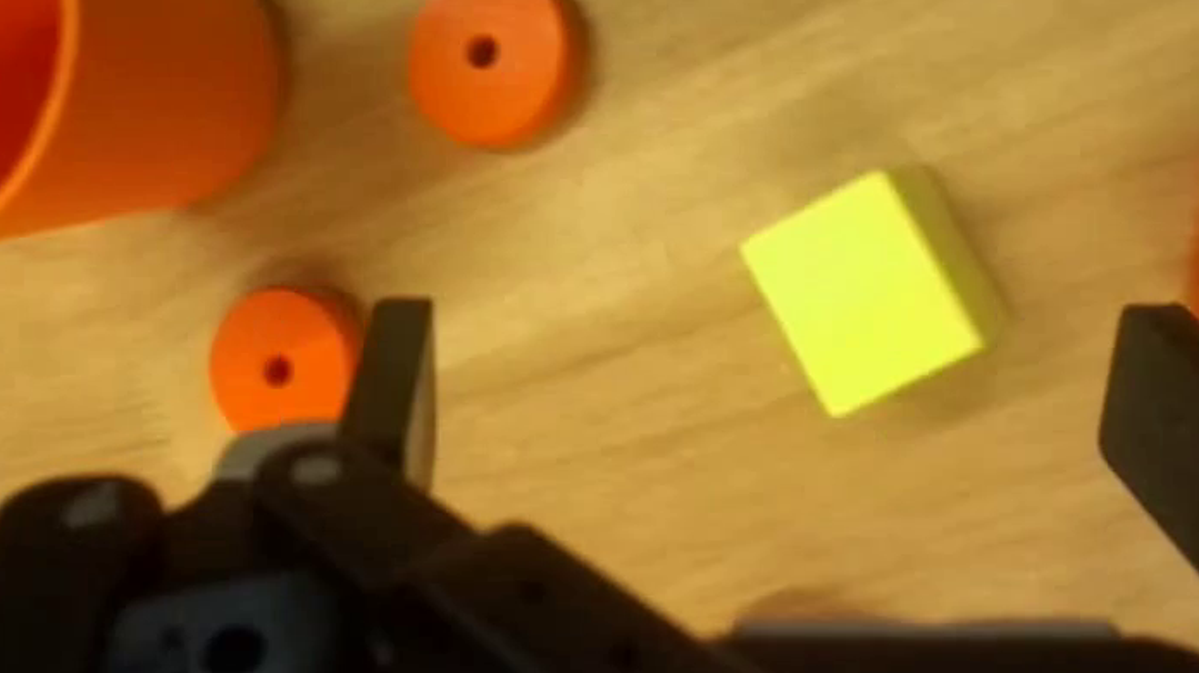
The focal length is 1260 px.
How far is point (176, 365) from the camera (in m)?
0.295
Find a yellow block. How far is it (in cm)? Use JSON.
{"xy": [869, 276], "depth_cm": 21.2}
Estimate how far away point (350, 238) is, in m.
0.279
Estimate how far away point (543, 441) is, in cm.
26.3
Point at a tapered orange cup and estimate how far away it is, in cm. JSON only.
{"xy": [12, 81], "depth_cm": 28.2}
